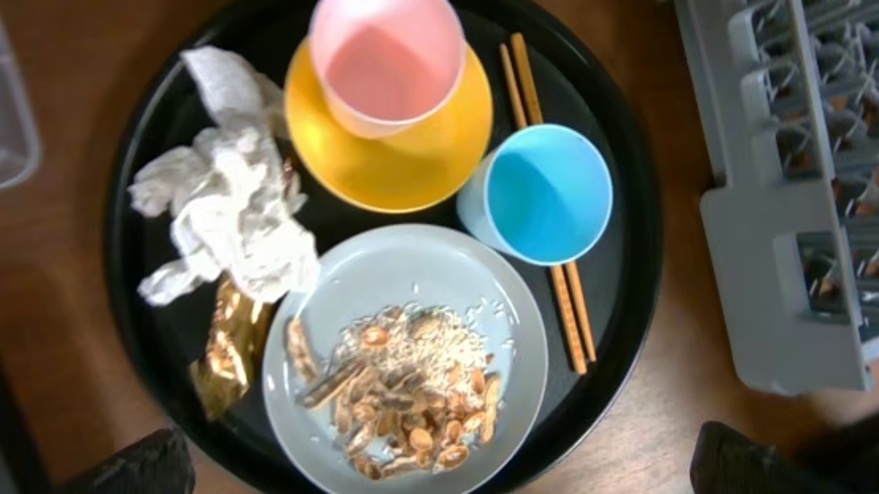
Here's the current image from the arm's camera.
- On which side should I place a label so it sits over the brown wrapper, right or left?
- Left
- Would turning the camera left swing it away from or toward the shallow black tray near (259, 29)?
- Toward
